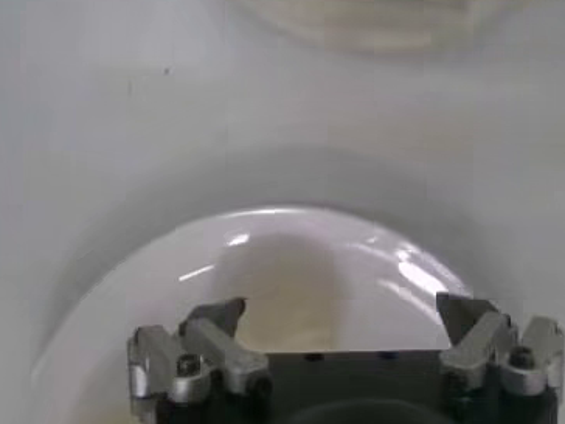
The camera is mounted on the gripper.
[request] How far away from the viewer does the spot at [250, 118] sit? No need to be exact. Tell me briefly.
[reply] I'd say 0.35 m.
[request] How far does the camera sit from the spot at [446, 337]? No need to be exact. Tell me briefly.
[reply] 0.32 m, roughly.
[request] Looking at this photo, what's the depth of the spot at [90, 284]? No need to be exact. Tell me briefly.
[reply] It's 0.35 m away.
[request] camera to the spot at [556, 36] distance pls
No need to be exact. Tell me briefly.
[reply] 0.36 m, roughly.
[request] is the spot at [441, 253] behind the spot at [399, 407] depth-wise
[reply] Yes.
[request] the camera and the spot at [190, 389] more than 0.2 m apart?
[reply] No.
